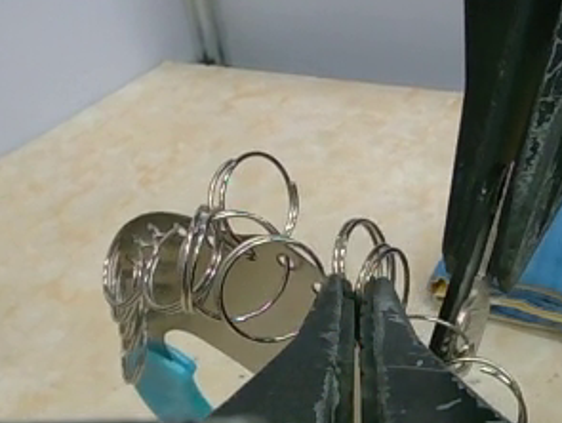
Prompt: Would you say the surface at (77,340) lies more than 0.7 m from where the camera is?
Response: no

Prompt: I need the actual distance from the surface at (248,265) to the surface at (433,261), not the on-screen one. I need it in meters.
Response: Around 0.347 m, point to point.

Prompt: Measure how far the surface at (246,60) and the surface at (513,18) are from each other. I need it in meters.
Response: Around 0.816 m.

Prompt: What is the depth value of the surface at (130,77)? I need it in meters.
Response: The surface at (130,77) sits about 0.876 m away.

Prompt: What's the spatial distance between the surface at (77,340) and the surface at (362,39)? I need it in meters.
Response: Best guess: 0.493 m.

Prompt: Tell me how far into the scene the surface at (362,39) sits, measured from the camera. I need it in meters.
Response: It's roughly 0.834 m from the lens.

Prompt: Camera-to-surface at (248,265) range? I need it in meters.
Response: I'd say 0.168 m.

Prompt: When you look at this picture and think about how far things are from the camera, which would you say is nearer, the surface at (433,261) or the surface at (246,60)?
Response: the surface at (433,261)

